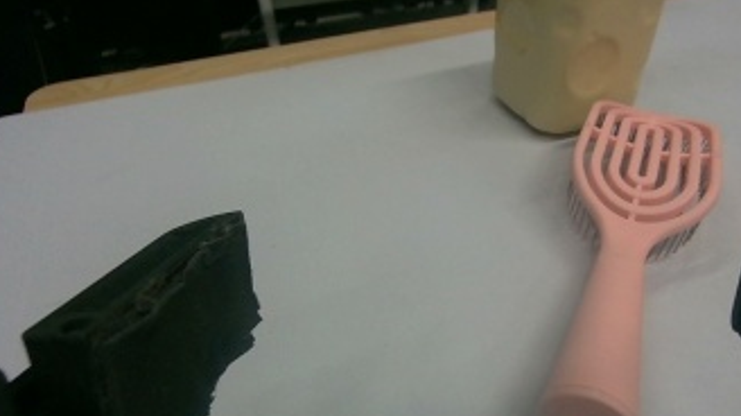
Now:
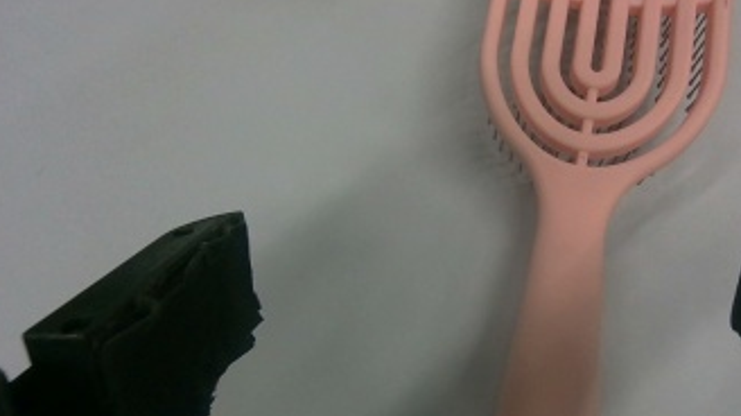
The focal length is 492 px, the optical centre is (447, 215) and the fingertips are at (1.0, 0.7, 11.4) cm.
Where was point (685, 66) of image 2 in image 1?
[695, 182]
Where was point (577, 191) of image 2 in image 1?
[627, 232]
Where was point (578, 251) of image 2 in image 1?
[628, 257]
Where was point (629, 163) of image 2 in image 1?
[661, 223]
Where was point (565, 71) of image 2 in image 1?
[623, 174]
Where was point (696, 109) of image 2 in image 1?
[704, 199]
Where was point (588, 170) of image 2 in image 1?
[635, 223]
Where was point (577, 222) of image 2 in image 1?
[627, 246]
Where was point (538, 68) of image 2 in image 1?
[606, 173]
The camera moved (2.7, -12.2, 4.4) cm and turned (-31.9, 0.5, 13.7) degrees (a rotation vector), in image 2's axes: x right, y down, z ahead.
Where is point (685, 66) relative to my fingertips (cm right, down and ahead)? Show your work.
Same point in image 1: (695, 182)
Lens distortion: small
Corrected for the turn = (695, 182) rotated by (31.9, -0.5, -13.7) degrees = (699, -218)
Shift in y = -218 − 66 = -284 px
Pixels from centre = -218 − 215 = -433 px
Depth = (focal length × move down − pixels from centre × move ahead) ÷ shift = (492 × (-12.2) − (-433) × 4.4) ÷ (-284) = (-6002.4 − (-1905.2)) ÷ (-284) = -4097.2 ÷ (-284) = 14.4 cm
Right of the camera = (x − centre x) × depth ÷ focal length = (685 − 447) × 14.4 ÷ 492 = 7.0 cm
Down from the camera = (y − centre y) × depth ÷ focal length = (66 − 215) × 14.4 ÷ 492 = -4.4 cm
From the fingertips = (right, down, depth) − fingertips = (7.0, -4.4, 14.4) − (1.0, 0.7, 11.4) = (6.0, -5.1, 3.0) cm
Is that point where the fingertips would close? no
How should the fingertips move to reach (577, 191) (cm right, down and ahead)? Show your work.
Same point in image 1: (627, 232)
Lens distortion: small
Corrected for the turn = (627, 232) rotated by (31.9, -0.5, -13.7) degrees = (616, -120)
Shift in y = -120 − 191 = -311 px
Pixels from centre = -120 − 215 = -335 px
Depth = (focal length × move down − pixels from centre × move ahead) ÷ shift = (492 × (-12.2) − (-335) × 4.4) ÷ (-311) = (-6002.4 − (-1474)) ÷ (-311) = -4528.4 ÷ (-311) = 14.6 cm
Right of the camera = (x − centre x) × depth ÷ focal length = (577 − 447) × 14.6 ÷ 492 = 3.9 cm
Down from the camera = (y − centre y) × depth ÷ focal length = (191 − 215) × 14.6 ÷ 492 = -0.7 cm
From the fingertips = (right, down, depth) − fingertips = (3.9, -0.7, 14.6) − (1.0, 0.7, 11.4) = (2.9, -1.4, 3.2) cm
Is that point where the fingertips would close? no
